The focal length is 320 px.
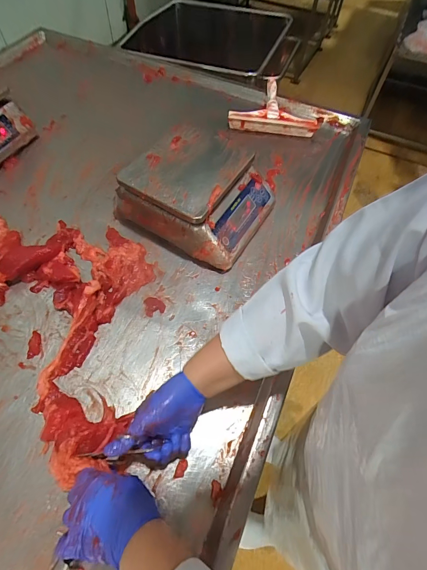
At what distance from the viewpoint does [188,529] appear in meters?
0.408

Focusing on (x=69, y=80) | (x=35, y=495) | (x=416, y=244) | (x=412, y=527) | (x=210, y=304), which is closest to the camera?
(x=412, y=527)

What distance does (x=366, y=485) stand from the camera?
18.6 cm

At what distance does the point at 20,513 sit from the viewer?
410 millimetres

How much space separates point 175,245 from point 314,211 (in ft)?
1.087

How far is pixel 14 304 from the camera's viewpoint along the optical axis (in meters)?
0.567

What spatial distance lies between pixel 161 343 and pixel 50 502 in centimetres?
26.0

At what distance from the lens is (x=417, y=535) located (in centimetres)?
13.8

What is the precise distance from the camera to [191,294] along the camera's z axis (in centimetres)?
60.1

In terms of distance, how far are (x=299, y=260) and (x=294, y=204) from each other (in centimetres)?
39.3

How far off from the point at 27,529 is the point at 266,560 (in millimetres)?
1019

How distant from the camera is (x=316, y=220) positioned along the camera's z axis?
0.695 metres

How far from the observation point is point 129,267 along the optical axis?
1.997ft

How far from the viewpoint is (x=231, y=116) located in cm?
83.3

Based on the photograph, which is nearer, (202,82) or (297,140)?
(297,140)

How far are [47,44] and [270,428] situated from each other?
1.378m

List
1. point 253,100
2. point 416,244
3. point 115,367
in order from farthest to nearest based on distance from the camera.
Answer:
point 253,100
point 115,367
point 416,244

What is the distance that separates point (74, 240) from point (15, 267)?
0.117 m

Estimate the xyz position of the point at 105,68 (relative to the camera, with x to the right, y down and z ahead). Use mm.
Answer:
(-368, -740, 1079)

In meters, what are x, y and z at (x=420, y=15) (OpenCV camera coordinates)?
(1.150, -1.497, 1.755)

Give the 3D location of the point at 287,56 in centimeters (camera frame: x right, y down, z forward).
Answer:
(38.0, -116.4, 160.8)

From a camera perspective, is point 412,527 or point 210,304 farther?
point 210,304

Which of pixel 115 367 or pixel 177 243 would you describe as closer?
pixel 115 367
